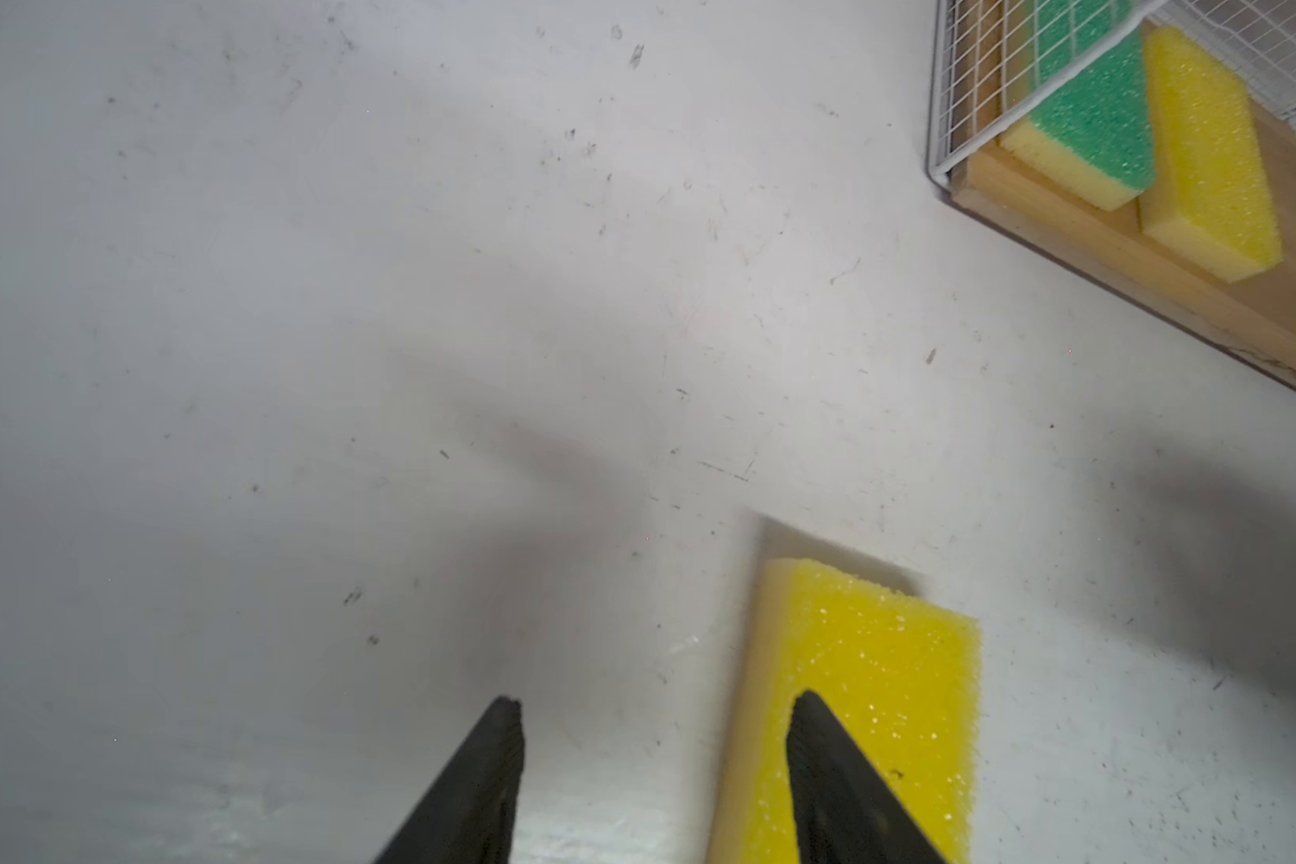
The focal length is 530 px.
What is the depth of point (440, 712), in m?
0.13
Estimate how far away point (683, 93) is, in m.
0.20
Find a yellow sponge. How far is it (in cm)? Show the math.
Position in the image: (1209, 204)
Edges: (1172, 28), (1219, 278)
Apparent size = √((1219 - 1172)² + (278 - 28)²) = 254 px
Real size ≈ 12.7 cm
Depth = focal length × real size / apparent size = 530 × 12.7 / 254 = 26.5 cm
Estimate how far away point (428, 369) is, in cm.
15.0
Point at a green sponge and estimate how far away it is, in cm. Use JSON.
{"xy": [1084, 138], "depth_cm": 22.5}
